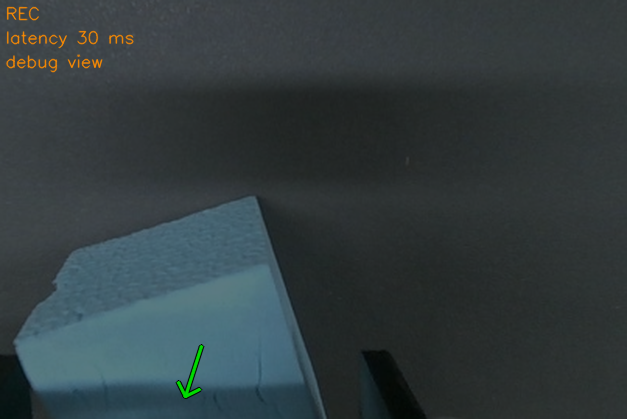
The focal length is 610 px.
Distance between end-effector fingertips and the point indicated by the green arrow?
About 1.7 inches
